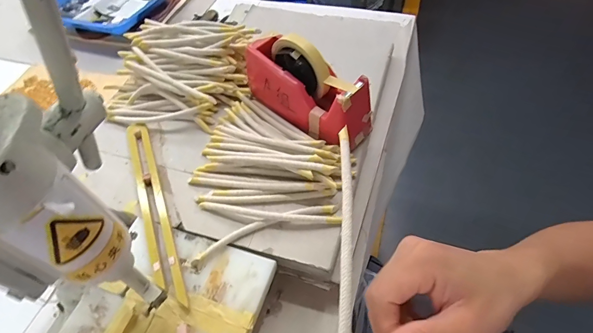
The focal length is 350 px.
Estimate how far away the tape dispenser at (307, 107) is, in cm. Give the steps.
Endpoints: (245, 51), (371, 127)
Real span ~ 21.0 cm
Apparent span = sqrt((371 - 245)**2 + (127 - 51)**2) = 147 px
Depth = focal length * real span / apparent span = 350 * 21.0 / 147 = 50.0 cm
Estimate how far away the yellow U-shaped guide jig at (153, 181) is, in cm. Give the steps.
Endpoints: (137, 124), (179, 303)
Real span ~ 25.0 cm
Apparent span = sqrt((179 - 137)**2 + (303 - 124)**2) = 184 px
Depth = focal length * real span / apparent span = 350 * 25.0 / 184 = 47.6 cm
